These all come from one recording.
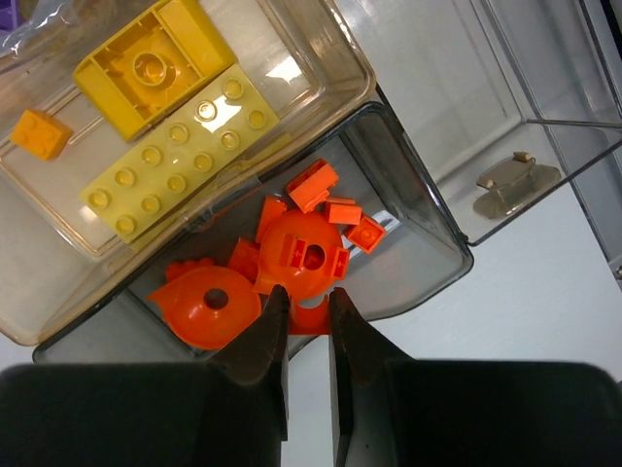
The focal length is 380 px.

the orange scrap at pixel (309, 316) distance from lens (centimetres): 13
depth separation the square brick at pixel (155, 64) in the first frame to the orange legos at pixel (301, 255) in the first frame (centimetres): 3
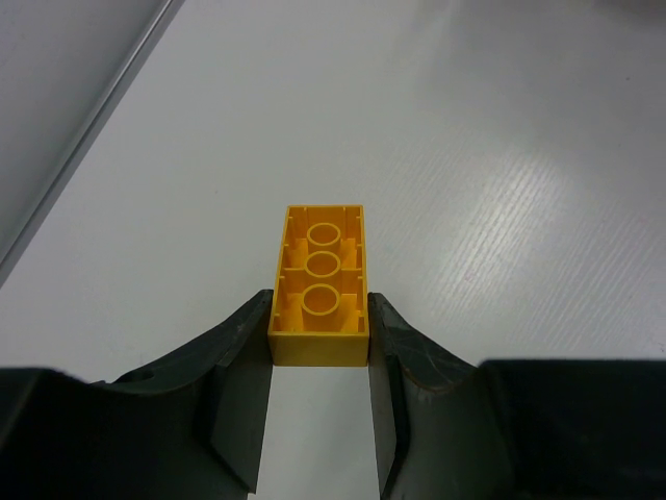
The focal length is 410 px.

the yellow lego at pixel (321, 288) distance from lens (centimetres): 14
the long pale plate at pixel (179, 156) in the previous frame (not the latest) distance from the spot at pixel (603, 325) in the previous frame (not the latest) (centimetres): 29
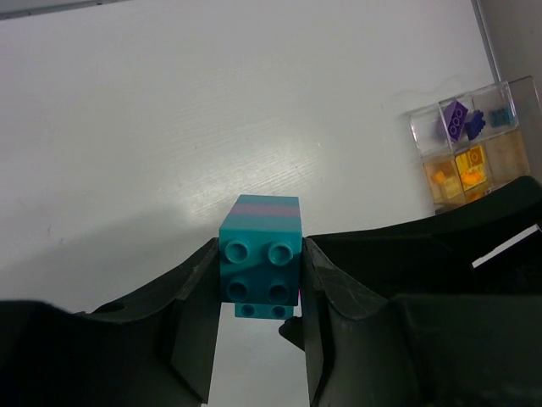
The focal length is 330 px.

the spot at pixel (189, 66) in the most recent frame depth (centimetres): 40
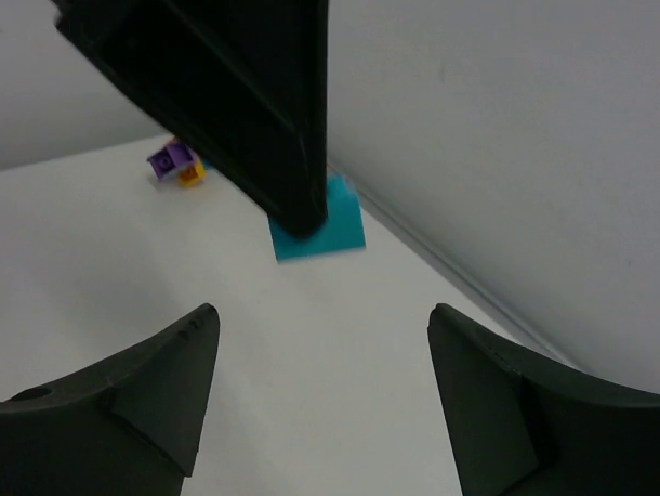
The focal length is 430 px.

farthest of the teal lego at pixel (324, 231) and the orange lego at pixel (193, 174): orange lego
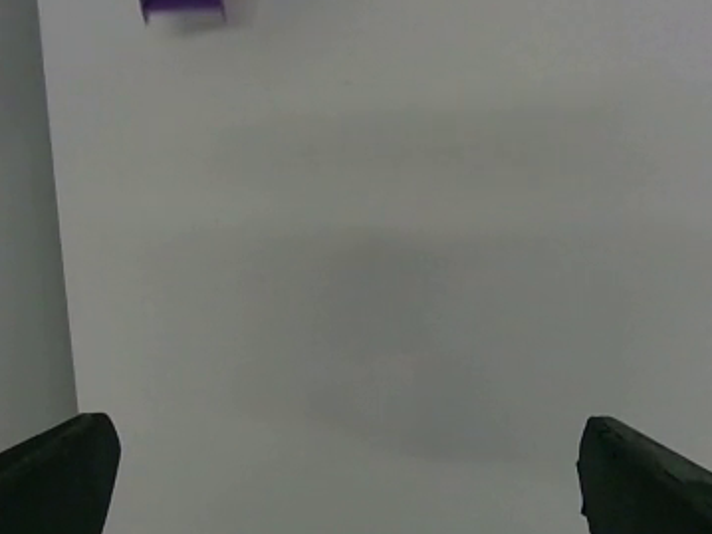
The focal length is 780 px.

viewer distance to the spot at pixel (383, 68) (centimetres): 32
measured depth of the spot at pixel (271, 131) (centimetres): 35
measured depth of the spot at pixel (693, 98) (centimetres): 26
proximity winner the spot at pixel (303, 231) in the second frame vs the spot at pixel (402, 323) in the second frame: spot at pixel (402, 323) in the second frame
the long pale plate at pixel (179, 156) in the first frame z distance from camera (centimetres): 17
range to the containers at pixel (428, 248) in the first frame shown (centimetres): 18
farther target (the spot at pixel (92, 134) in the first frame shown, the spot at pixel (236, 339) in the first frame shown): spot at pixel (92, 134) in the first frame shown
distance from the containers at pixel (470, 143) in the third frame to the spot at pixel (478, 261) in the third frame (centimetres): 43
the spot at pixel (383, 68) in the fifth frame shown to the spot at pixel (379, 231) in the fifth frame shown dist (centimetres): 6
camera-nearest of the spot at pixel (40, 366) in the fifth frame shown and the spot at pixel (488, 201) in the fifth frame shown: spot at pixel (488, 201) in the fifth frame shown
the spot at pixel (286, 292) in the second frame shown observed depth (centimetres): 15
